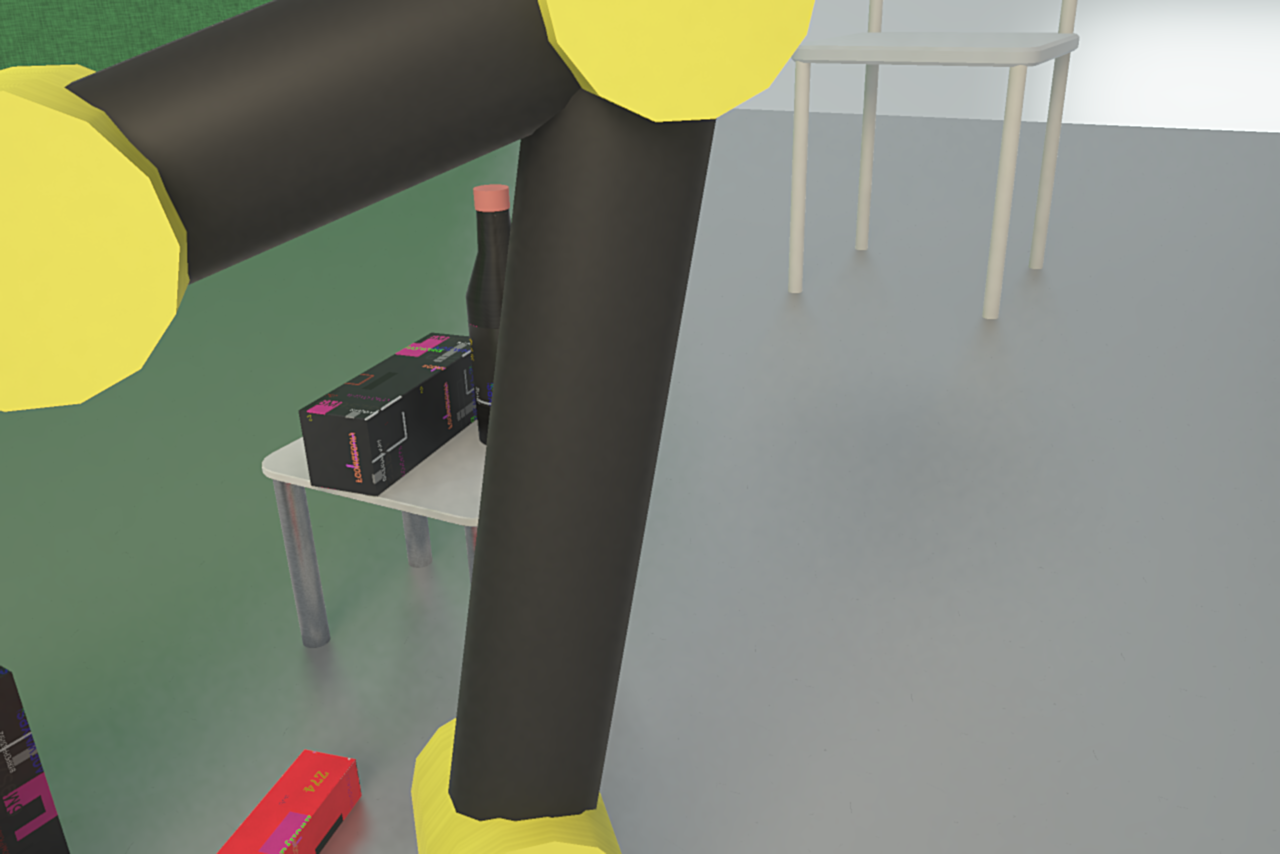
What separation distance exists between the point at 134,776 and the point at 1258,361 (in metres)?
1.649

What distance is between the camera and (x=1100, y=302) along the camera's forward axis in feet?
6.420

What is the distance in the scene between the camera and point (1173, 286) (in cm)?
204.0

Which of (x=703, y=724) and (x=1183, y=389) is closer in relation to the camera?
(x=703, y=724)

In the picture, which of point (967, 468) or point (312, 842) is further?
point (967, 468)

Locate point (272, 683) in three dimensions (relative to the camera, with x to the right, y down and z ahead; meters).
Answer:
(-0.336, 0.235, 0.958)

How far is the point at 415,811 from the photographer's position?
0.604 meters

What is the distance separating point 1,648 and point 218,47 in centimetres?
87.4

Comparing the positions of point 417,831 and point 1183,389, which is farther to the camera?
point 1183,389

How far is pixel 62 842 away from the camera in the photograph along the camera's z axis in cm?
76.5

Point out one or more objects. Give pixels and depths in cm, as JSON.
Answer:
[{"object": "box", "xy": [390, 416], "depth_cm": 87.7}]

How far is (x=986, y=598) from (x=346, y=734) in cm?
62.8

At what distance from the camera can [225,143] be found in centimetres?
36.9

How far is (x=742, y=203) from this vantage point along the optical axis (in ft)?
9.392

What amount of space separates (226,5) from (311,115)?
3.795 metres

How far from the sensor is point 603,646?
1.671 feet

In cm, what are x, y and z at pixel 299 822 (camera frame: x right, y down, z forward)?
(-24.3, 28.3, 74.8)

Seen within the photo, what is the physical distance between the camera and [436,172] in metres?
0.421
